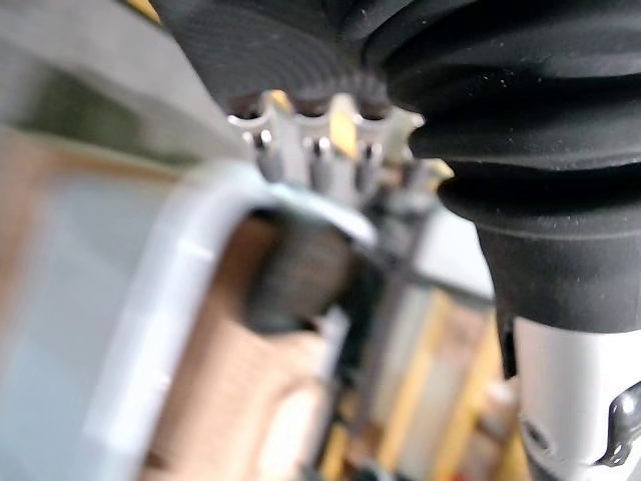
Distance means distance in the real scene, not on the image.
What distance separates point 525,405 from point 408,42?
0.12m

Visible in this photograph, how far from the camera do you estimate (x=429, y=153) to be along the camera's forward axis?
0.07 metres

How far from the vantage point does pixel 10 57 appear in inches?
16.02

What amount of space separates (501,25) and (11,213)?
613mm

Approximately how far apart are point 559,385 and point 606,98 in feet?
0.27

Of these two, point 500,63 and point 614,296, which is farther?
point 614,296

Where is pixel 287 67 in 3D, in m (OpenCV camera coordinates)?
(-0.011, -0.048, 0.081)

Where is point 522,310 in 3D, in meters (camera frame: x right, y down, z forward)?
(0.052, 0.016, 0.082)

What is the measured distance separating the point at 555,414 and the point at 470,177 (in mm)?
80

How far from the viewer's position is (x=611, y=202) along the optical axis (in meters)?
0.05

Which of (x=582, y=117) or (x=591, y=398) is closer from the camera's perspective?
(x=582, y=117)

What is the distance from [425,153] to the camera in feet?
0.21

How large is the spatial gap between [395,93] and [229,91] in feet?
0.18

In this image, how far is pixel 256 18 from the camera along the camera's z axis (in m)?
0.06

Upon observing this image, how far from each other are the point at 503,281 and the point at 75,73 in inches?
26.13

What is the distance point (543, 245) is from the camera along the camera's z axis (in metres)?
0.07

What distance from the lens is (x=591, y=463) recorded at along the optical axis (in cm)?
9.3

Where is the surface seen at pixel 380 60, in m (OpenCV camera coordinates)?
(0.011, -0.040, 0.064)

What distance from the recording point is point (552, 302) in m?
0.07

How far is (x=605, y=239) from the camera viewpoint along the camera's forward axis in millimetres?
60

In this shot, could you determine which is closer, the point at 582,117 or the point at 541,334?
the point at 582,117
